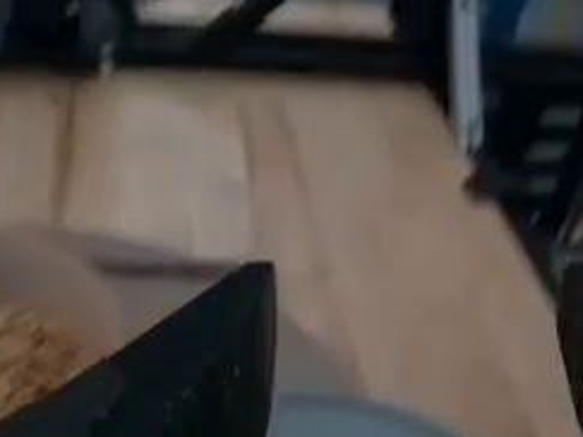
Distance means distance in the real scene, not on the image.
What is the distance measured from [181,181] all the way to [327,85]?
8.49 inches

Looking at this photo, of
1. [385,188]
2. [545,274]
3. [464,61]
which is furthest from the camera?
[464,61]

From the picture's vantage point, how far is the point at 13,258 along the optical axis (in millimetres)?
428

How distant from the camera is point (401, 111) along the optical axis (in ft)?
2.37

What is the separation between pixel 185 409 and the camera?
0.227 ft

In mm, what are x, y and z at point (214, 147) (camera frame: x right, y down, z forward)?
(-61, -58, 639)

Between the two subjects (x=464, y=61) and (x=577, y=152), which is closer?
(x=464, y=61)

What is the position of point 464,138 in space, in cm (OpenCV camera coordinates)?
(15.8, -7.3, 69.5)

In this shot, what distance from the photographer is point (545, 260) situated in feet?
1.88

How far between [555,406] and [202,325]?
429 mm

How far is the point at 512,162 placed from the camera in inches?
32.75

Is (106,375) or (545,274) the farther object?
(545,274)

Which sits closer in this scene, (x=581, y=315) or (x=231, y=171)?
(x=581, y=315)

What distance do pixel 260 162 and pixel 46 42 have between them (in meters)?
0.22

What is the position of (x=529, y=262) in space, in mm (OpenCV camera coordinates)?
(177, 33, 569)

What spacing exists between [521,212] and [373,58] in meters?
0.24

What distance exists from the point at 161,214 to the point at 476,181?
25.9cm

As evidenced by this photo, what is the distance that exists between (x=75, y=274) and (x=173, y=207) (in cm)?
16.0

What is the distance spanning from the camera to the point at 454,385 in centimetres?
46.8

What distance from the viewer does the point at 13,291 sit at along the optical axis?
430mm

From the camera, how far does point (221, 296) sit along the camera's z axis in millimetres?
94

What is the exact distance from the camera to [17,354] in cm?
38.1

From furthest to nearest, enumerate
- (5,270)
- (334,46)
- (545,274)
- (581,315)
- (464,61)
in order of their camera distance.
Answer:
(334,46), (464,61), (545,274), (5,270), (581,315)
